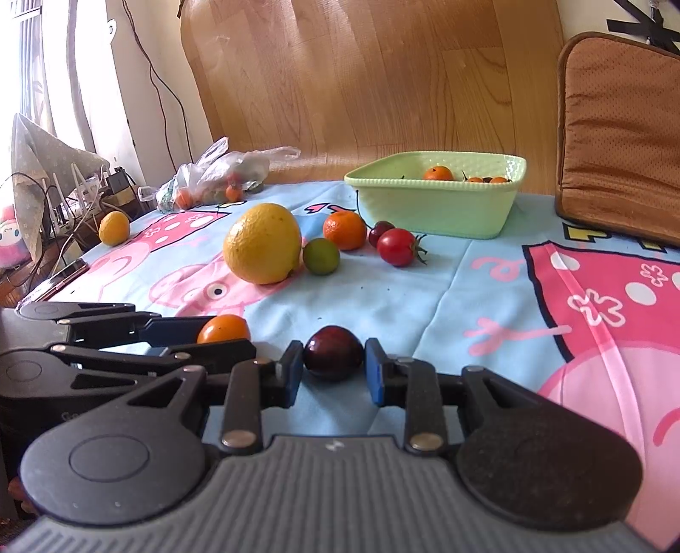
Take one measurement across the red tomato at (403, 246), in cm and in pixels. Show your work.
Physical size ~ 3.2 cm
Opposite edges: (377, 250), (419, 244)
Size in the image = sqrt((419 - 377)**2 + (250 - 244)**2) = 42 px
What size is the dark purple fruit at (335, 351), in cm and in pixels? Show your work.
Physical size ~ 2.6 cm
Opposite edges: (314, 374), (353, 334)
Size in the image = sqrt((353 - 314)**2 + (374 - 334)**2) = 56 px
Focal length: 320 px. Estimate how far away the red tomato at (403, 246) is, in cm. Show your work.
Depth = focal length * physical size / size in the image = 320 * 3.2 / 42 = 24.4 cm
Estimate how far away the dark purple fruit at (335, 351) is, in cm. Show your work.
Depth = focal length * physical size / size in the image = 320 * 2.6 / 56 = 14.9 cm
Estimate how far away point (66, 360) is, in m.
0.099
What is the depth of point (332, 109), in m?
0.501
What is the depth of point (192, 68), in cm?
61.1
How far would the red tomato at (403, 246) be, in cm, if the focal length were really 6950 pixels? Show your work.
Depth = focal length * physical size / size in the image = 6950 * 3.2 / 42 = 529.5 cm
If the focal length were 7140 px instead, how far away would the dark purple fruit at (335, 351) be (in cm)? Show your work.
Depth = focal length * physical size / size in the image = 7140 * 2.6 / 56 = 331.5 cm
